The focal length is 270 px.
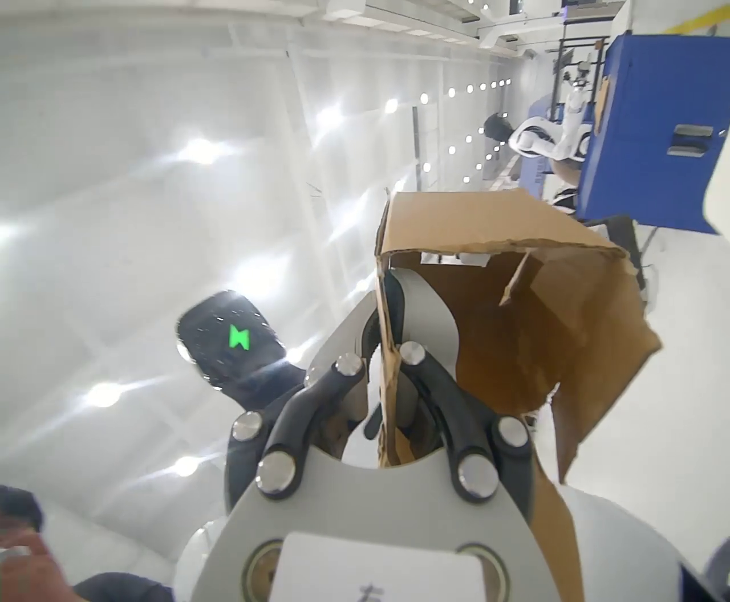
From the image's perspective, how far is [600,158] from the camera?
40.93 inches

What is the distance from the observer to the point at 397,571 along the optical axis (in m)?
0.04

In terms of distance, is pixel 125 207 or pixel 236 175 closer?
pixel 125 207

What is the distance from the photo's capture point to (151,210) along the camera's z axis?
3184mm

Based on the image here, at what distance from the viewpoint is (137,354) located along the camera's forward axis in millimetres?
3242

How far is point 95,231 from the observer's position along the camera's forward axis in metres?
2.87

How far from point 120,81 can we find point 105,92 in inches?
8.13

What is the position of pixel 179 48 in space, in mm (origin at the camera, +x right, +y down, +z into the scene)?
(-2359, -2931, 3046)

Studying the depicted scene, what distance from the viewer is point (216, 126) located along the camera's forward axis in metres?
3.50

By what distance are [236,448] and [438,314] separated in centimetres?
7.4

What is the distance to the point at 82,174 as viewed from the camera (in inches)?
106.77

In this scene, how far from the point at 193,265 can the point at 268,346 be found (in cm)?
374.4

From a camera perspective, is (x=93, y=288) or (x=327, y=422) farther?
(x=93, y=288)

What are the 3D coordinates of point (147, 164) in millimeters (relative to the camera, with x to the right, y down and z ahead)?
(-2678, -1487, 3084)

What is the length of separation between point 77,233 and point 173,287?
1127mm

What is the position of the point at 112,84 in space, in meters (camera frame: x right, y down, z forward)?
(-2.914, -2.279, 2.722)

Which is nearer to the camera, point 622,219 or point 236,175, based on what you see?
point 622,219

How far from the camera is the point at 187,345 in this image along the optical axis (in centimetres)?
49.2

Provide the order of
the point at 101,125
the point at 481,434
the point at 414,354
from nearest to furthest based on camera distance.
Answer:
the point at 481,434, the point at 414,354, the point at 101,125

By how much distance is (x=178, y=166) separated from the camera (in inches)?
129.80

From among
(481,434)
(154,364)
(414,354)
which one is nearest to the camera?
(481,434)

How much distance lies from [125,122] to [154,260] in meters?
1.61

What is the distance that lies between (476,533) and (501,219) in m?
0.10
